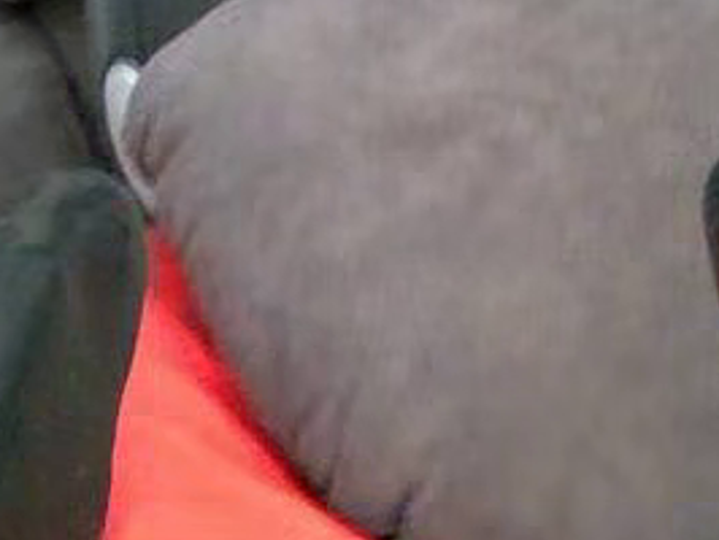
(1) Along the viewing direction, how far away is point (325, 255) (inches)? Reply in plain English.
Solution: Measured from the camera, point (325, 255) is 13.0 in away.
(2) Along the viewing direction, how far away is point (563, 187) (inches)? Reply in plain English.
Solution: Measured from the camera, point (563, 187) is 13.1 in away.
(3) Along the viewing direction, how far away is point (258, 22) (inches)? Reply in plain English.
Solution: Measured from the camera, point (258, 22) is 15.4 in away.
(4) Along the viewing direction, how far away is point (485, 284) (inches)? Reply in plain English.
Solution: Measured from the camera, point (485, 284) is 12.7 in away.
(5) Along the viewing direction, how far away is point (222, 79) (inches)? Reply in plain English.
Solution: Measured from the camera, point (222, 79) is 14.9 in away.
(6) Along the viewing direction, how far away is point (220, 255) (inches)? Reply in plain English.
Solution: Measured from the camera, point (220, 255) is 14.1 in away.
